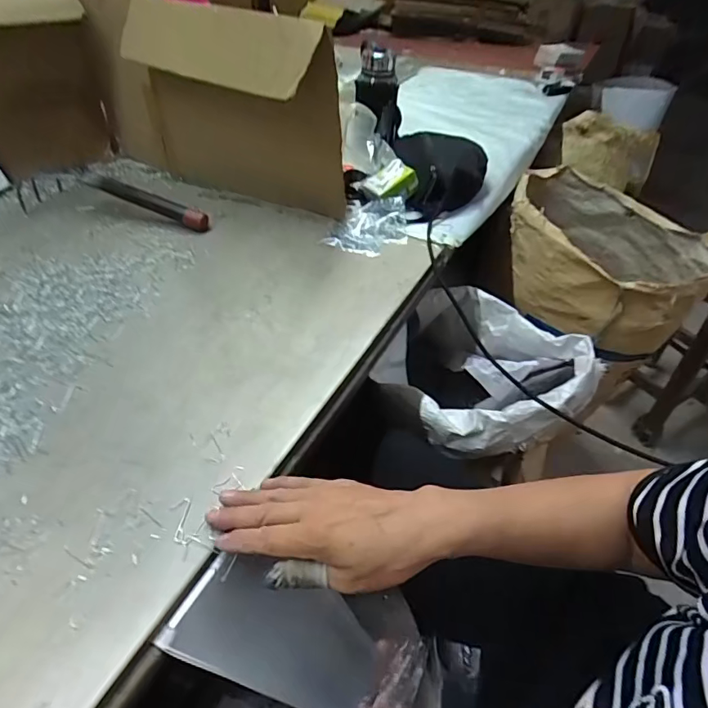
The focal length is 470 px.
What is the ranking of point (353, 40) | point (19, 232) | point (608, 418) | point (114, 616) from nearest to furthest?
point (114, 616)
point (19, 232)
point (608, 418)
point (353, 40)

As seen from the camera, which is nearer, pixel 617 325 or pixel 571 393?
pixel 571 393

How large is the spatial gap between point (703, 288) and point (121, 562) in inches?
35.85

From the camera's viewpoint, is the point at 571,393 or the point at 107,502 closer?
the point at 107,502

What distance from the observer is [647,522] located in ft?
1.118

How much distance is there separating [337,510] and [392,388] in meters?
0.344

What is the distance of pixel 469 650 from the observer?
1.426 feet

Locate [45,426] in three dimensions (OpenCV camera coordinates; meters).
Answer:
(-0.287, 0.067, 0.435)

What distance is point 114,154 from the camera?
92.5cm

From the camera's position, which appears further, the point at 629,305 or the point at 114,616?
the point at 629,305

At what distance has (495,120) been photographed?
122.4cm

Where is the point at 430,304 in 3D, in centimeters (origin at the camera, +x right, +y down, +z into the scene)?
(12.9, -8.4, 78.9)

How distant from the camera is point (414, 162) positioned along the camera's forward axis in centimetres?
75.3

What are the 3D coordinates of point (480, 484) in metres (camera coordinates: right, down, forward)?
(0.192, 0.198, 0.708)

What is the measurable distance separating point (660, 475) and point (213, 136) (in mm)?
770

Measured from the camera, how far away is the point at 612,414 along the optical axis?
148.9cm

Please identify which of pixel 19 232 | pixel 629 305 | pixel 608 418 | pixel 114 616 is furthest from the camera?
pixel 608 418

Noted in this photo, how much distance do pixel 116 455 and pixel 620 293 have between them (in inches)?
31.41

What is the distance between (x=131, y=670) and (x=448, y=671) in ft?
0.972

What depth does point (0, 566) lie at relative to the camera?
340 millimetres

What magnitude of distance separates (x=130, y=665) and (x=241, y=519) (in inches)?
4.30

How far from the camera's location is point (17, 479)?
0.394 meters

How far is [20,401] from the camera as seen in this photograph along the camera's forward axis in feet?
1.501
